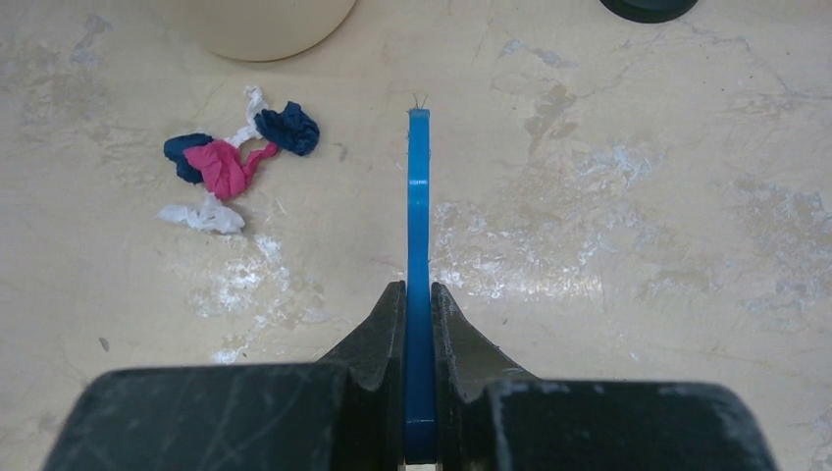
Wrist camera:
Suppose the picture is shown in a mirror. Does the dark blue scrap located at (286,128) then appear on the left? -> No
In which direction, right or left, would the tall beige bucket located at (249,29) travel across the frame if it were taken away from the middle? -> Left
